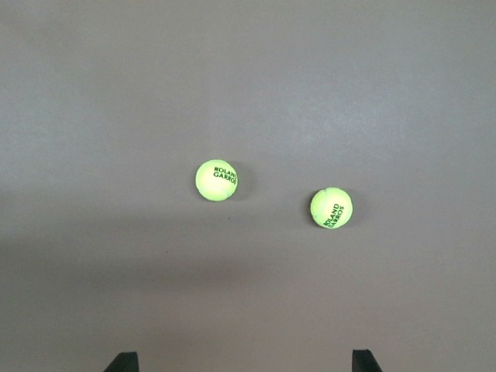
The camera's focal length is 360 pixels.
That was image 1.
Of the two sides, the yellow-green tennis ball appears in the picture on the right.
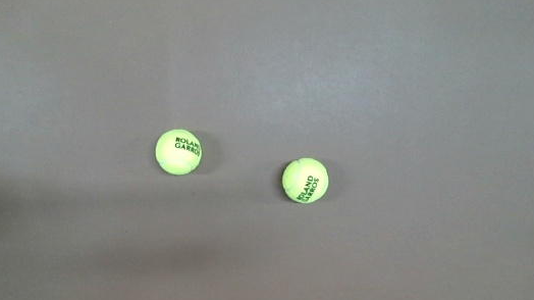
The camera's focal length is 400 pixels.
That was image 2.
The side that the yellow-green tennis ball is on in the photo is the left.
